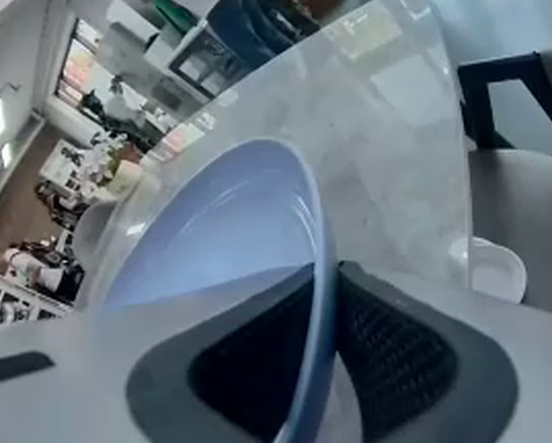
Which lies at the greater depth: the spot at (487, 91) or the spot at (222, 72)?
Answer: The spot at (222, 72)
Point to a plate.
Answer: (204, 220)
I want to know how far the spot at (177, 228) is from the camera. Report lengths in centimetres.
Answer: 21.3 cm
